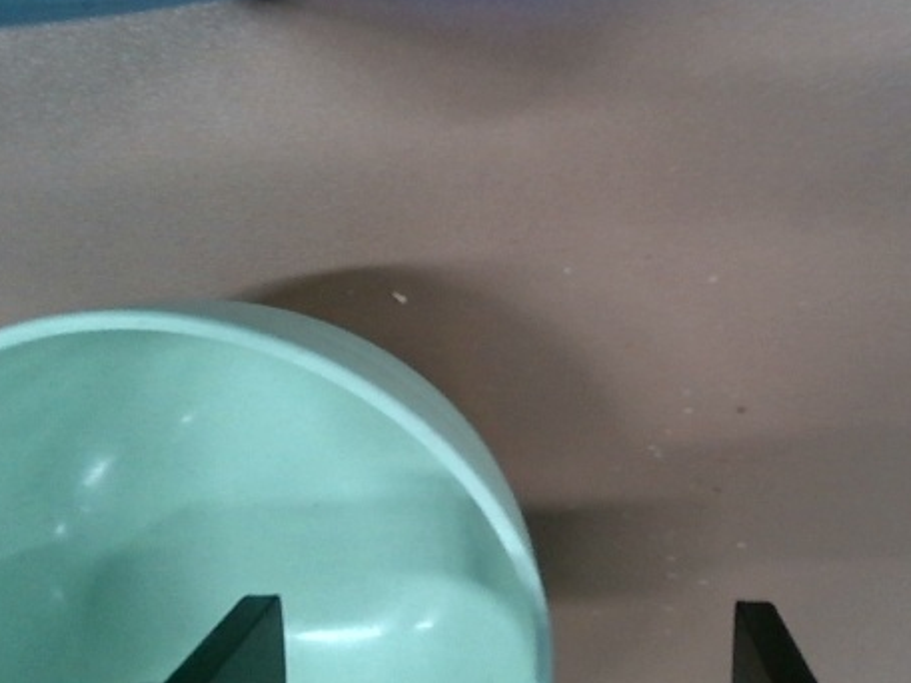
What's the left-right, up-down, front-back correction to get the jaws on the green bowl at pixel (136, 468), in centimetres? Answer: 9.2 to the left, 2.6 up and 2.4 forward
